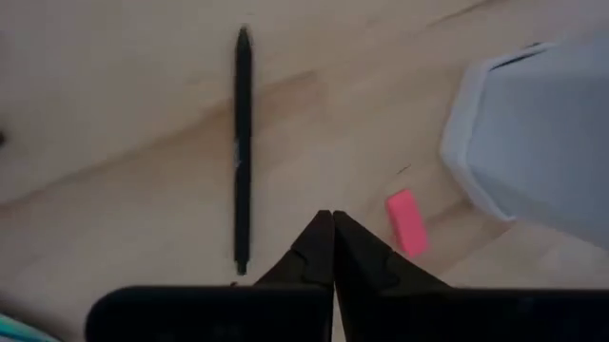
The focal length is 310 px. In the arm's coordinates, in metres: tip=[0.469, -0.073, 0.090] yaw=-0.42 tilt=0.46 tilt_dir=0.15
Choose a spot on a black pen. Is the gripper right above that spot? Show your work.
Black pen: pixel (244, 47)
Spot straight below the gripper: (266, 189)
Error right in the picture ≈ -0.014 m
Error up in the picture ≈ 0.085 m
Picture right, in the arm's axes = (cos(yaw), sin(yaw)) = (cos(-0.42), sin(-0.42)) = (0.913, -0.408)
Picture up, in the arm's axes = (-sin(yaw), cos(yaw)) = (0.408, 0.913)
Move = error right × picture right + error up × picture up = -0.014 × (0.913, -0.408) + 0.085 × (0.408, 0.913) = (0.022, 0.083) m
Target = tip + move = (0.469, -0.073) + (0.022, 0.083) = (0.491, 0.010) m
Length of the move = √(0.022² + 0.083²) = 0.086 m
Lined up (within 0.02 m)? 0.086 ≥ 0.02, so no
